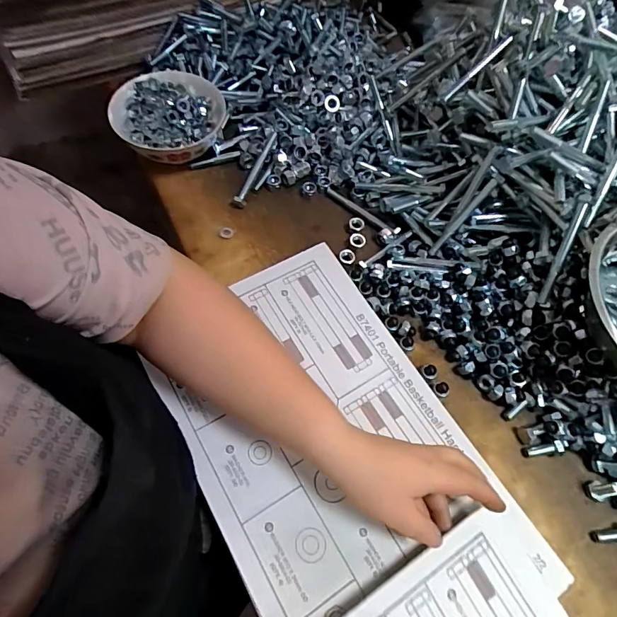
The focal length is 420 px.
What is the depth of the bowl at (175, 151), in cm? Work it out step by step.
Edges: (107, 117), (227, 117)
Actual span ≈ 14.8 cm
Span in pixels = 227 - 107 = 120 px
Distance from the camera = focal length · actual span / span in pixels = 420 · 14.8 / 120 = 51.8 cm
